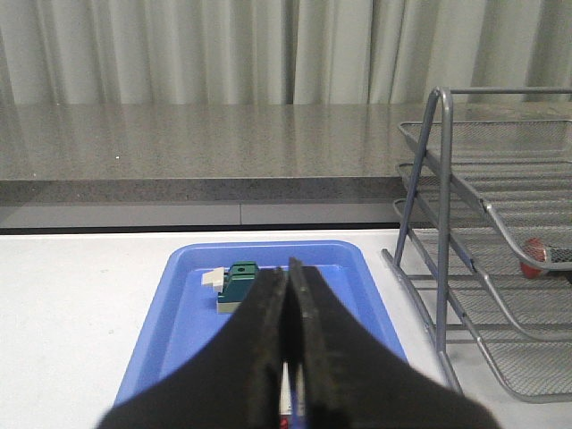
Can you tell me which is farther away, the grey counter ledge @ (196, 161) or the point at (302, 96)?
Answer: point at (302, 96)
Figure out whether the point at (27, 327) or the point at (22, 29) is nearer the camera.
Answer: point at (27, 327)
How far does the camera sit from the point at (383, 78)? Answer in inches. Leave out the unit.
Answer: 47.5
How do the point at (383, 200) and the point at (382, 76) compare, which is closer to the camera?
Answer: point at (383, 200)
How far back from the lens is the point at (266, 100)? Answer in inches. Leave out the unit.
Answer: 48.1
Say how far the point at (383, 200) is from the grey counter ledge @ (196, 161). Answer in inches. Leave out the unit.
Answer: 12.9
